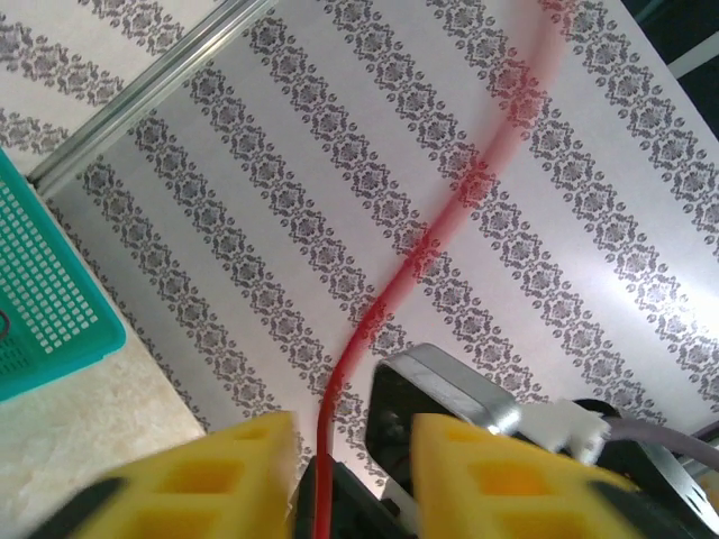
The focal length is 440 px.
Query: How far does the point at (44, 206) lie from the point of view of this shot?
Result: 809 millimeters
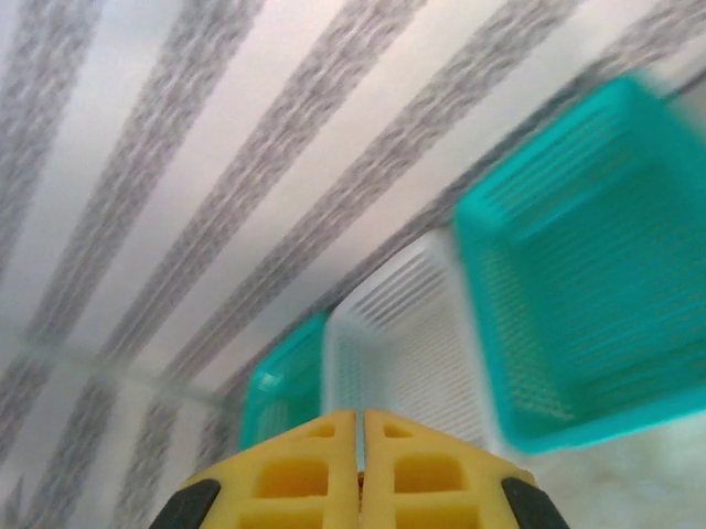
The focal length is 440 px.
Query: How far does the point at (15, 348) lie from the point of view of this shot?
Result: 839 millimeters
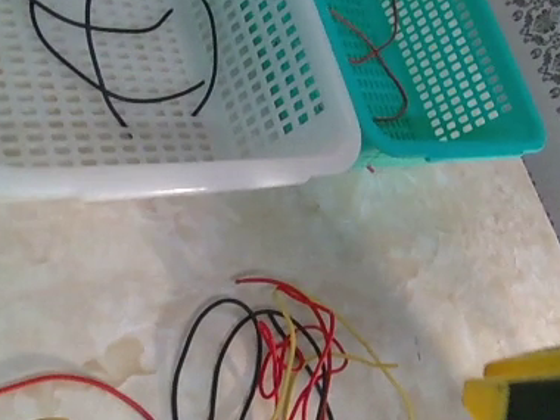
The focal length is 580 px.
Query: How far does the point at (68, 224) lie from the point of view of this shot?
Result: 354 millimeters
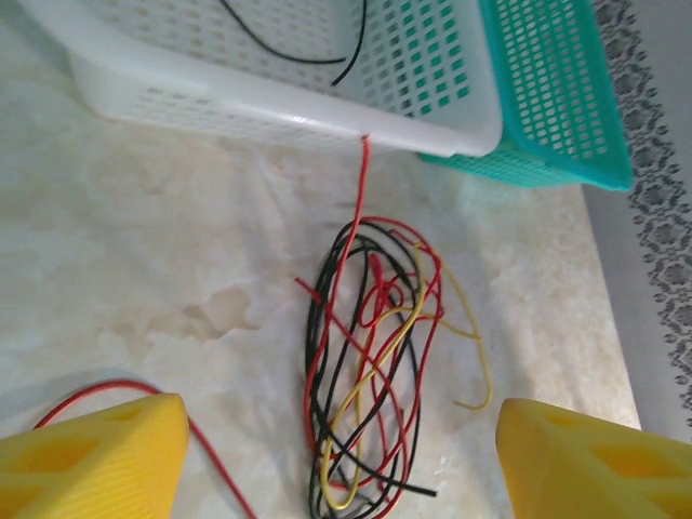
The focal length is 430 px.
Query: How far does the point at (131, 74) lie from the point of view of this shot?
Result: 133 millimeters
